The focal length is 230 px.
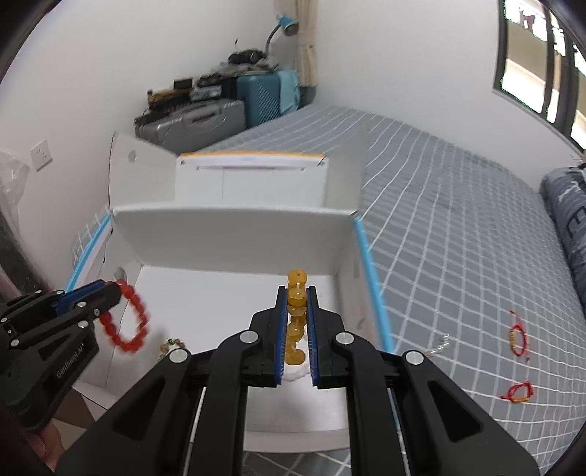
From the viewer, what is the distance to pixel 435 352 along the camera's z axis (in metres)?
0.244

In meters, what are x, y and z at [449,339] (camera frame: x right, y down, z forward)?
(0.224, 0.151, 0.258)

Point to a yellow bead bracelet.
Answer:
(296, 322)

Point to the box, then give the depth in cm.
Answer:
(234, 234), 27.3 cm

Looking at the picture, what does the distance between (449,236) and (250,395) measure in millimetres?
513

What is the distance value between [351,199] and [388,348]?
192 millimetres

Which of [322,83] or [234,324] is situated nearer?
[234,324]

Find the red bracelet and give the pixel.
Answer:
[126,322]

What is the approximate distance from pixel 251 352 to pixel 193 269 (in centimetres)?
29.4

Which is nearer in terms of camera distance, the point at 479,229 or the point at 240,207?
the point at 240,207

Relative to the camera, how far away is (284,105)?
1.014 meters

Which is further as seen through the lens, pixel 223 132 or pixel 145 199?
pixel 223 132

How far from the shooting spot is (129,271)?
27.5cm

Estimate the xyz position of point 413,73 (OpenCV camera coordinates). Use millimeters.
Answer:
(563, -819, 785)

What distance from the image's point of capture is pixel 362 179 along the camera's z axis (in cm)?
25.0

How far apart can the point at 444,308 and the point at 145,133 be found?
0.975 m

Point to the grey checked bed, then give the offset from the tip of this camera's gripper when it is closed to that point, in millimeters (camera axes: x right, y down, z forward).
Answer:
(457,220), offset (434, -87, 379)

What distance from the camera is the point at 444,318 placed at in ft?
0.937

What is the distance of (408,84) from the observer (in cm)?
83.8

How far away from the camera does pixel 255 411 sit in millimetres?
193

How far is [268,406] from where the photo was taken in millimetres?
199
